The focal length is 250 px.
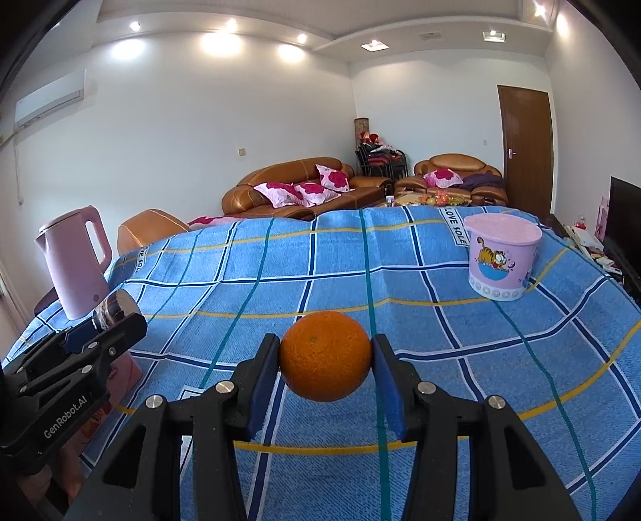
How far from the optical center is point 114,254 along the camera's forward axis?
1.629 meters

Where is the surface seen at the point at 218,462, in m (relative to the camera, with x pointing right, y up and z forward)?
(-0.026, -0.046, 0.044)

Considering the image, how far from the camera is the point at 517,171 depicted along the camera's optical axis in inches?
103.51

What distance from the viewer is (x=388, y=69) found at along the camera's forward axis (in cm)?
304.5

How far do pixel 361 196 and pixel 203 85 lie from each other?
2.261 metres

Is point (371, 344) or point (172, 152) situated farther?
point (172, 152)

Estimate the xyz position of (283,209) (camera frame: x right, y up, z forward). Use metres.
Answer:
(-0.342, 0.574, 2.056)

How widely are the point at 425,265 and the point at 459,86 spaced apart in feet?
13.787

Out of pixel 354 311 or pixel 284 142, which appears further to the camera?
pixel 284 142

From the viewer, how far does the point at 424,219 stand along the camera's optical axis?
1.170ft

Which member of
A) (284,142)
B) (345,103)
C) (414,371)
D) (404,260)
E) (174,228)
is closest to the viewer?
(414,371)

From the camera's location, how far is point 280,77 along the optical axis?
2496 millimetres

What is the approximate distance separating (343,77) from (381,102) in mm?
840

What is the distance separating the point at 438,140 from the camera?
126.14 inches

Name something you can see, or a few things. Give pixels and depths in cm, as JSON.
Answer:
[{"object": "pink cartoon bucket", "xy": [503, 257], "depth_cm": 21.4}]

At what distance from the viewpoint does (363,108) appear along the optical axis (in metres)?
3.692

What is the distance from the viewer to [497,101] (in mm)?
2301

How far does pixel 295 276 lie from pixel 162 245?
31.1cm
